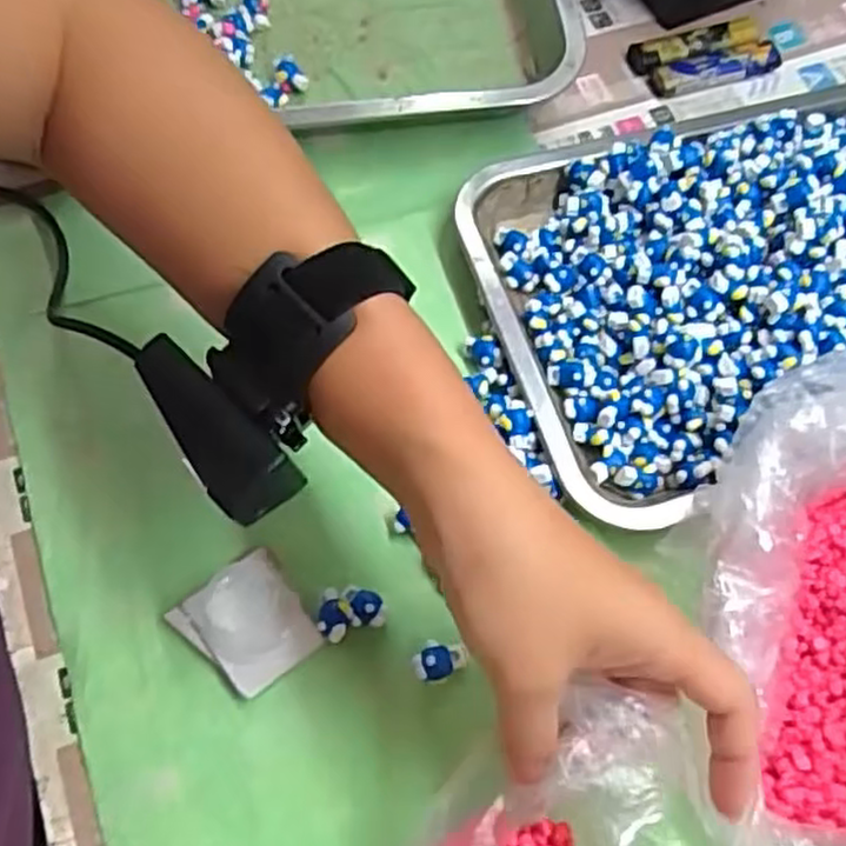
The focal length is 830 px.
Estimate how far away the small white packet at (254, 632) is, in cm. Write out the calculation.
Endpoints: (209, 578), (284, 675)
Actual span ~ 5.1 cm
Span in pixels = sqrt((284 - 209)**2 + (675 - 578)**2) = 123 px
Distance = focal length * actual span / span in pixels = 830 * 5.1 / 123 = 34.4 cm
